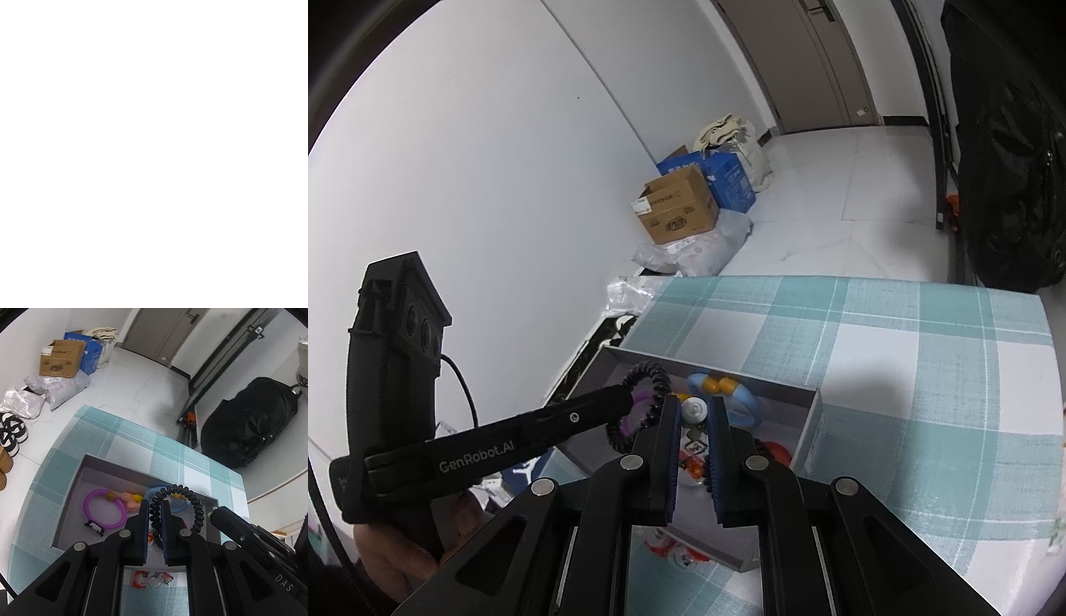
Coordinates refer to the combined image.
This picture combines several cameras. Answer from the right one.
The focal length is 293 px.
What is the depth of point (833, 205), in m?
1.04
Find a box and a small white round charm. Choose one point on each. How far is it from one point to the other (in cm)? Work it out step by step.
Box: pixel (810, 427), depth ~ 12.9 cm
Small white round charm: pixel (693, 411), depth ~ 11.8 cm
Offset in the image plane ~ 5.9 cm
Depth offset = 12.9 - 11.8 = 1.1 cm
Distance = sqrt(offset in the image plane**2 + depth offset**2) = sqrt(5.9**2 + 1.1**2) = 6.0 cm
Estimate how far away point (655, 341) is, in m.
0.32
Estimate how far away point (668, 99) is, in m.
1.15
